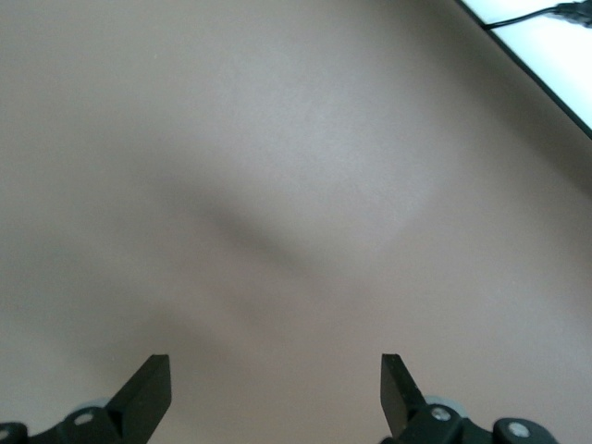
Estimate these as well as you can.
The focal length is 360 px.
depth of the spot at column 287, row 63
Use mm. I'd estimate 441 mm.
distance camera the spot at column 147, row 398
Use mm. 129 mm, roughly.
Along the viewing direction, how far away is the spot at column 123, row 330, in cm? Depth: 49.6 cm.
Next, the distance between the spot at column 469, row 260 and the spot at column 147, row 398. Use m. Estimated: 0.477 m.
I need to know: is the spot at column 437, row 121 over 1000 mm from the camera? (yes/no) No.
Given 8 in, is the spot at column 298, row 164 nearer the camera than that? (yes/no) No.
